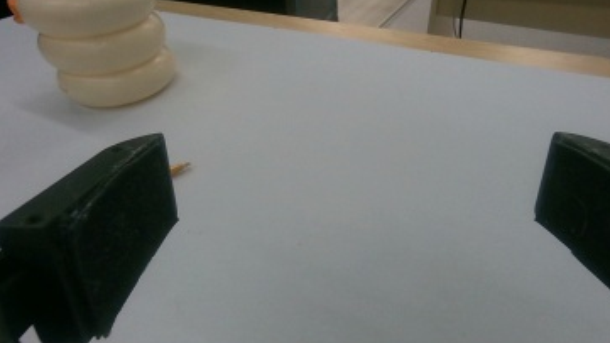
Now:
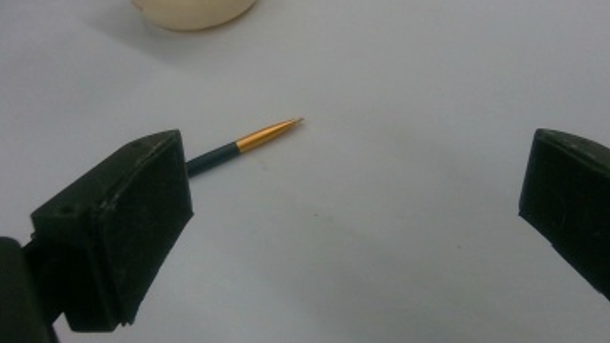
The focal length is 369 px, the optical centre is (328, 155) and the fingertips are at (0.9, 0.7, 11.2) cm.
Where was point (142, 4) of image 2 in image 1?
[68, 87]
